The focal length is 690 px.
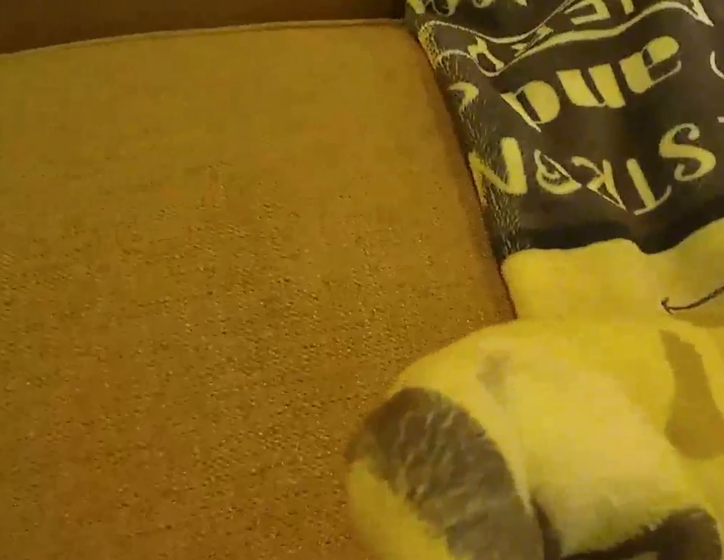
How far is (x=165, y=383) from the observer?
0.858ft

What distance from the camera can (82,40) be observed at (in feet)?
1.38

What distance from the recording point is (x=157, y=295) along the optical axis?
0.29 meters

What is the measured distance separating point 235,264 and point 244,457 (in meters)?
0.09

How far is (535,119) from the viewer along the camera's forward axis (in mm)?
362

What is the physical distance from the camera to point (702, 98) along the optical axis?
0.35 metres

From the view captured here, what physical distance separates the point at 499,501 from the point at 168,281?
214 millimetres

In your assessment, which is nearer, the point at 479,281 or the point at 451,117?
the point at 479,281

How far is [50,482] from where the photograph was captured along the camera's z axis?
0.23 metres

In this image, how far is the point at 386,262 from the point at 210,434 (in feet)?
0.36

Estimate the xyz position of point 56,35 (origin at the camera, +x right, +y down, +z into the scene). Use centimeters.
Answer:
(-17.6, -14.2, 41.7)

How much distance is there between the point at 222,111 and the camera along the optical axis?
14.27 inches

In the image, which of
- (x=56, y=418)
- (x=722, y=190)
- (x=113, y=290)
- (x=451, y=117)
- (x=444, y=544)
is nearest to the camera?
(x=444, y=544)

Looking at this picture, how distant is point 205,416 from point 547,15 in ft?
1.02

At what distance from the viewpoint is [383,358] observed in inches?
10.89

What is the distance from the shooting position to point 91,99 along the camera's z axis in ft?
1.19

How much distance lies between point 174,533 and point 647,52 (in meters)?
0.33

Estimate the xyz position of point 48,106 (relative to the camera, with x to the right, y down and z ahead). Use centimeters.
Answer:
(-15.4, -8.7, 35.7)

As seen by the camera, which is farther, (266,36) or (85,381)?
(266,36)

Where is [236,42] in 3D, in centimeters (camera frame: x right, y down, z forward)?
(-7.1, -13.3, 40.8)

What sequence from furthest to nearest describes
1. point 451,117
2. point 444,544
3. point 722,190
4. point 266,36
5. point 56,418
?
point 266,36 > point 451,117 > point 722,190 > point 56,418 > point 444,544

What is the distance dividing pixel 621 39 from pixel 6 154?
0.32 meters
